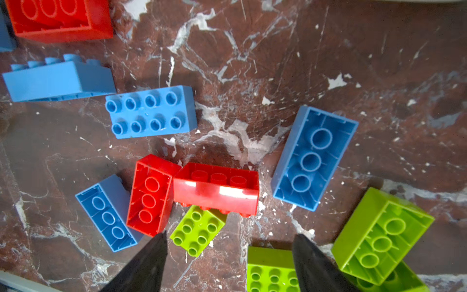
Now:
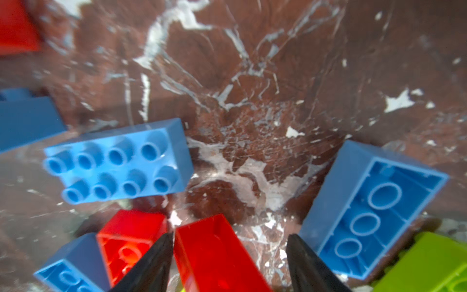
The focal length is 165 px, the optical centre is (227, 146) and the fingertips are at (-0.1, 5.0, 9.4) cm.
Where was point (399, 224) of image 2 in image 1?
[334, 162]
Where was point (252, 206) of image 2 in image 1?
[238, 159]
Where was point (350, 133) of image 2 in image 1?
[306, 103]
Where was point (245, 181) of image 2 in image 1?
[233, 137]
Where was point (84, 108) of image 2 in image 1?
[130, 78]
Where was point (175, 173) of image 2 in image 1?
[185, 117]
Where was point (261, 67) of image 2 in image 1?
[246, 55]
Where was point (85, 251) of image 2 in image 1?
[113, 185]
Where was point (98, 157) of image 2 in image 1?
[138, 102]
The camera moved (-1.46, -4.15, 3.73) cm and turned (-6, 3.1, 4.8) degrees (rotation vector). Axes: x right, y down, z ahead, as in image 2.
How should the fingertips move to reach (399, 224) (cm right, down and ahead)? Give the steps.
In image 1: (334, 162)
Lens distortion: small
With the camera's turn undone = (334, 162) rotated by (6, -3.1, -4.8) degrees = (322, 136)
Shift in y = 136 - 224 = -88 px
Pixels from centre = 136 - 146 = -10 px
Depth = (focal length * move down - pixels from centre * move ahead) / shift = (165 * (-4.15) - (-10) * 3.73) / (-88) = (-684.75 - (-37.3)) / (-88) = -647.45 / (-88) = 7.4 cm
Right of the camera ≈ 7.7 cm
Down from the camera ≈ 3.3 cm
Offset = (right, down, depth) - fingertips = (7.7, 3.3, 7.4) - (-0.1, 5.0, 9.4) = (7.8, -1.7, -2.0) cm
Between the fingers? no
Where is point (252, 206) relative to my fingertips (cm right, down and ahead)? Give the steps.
In image 1: (238, 159)
Lens distortion: small
With the camera's turn undone = (238, 159) rotated by (6, -3.1, -4.8) degrees = (229, 141)
Shift in y = 141 - 206 = -65 px
Pixels from centre = 141 - 146 = -5 px
Depth = (focal length * move down - pixels from centre * move ahead) / shift = (165 * (-4.15) - (-5) * 3.73) / (-65) = (-684.75 - (-18.65)) / (-65) = -666.1 / (-65) = 10.2 cm
Right of the camera ≈ 1.6 cm
Down from the camera ≈ 3.5 cm
Offset = (right, down, depth) - fingertips = (1.6, 3.5, 10.2) - (-0.1, 5.0, 9.4) = (1.7, -1.5, 0.8) cm
Between the fingers? maybe
